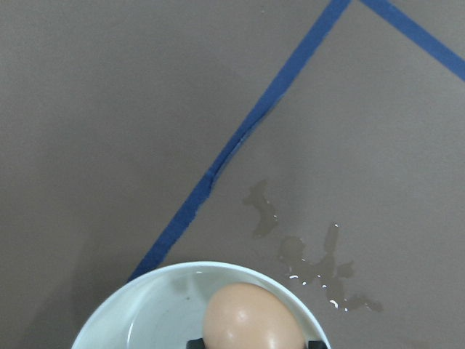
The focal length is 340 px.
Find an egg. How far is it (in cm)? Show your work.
Position in the image: (245, 318)
Edges: (205, 315), (293, 315)
Apparent span = 293 - 205 = 88 px
Physical span ≈ 4.0 cm
Distance from the camera = focal length × physical span / apparent span = 340 × 4.0 / 88 = 15.5 cm
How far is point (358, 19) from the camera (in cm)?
19.8
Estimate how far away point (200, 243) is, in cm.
19.7
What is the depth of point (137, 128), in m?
0.195
